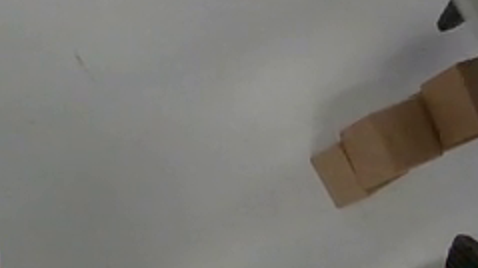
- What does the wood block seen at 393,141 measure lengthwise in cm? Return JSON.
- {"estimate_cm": 4.1}
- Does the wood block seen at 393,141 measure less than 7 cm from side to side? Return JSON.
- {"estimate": true}
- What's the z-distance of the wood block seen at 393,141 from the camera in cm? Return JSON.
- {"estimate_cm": 34.5}
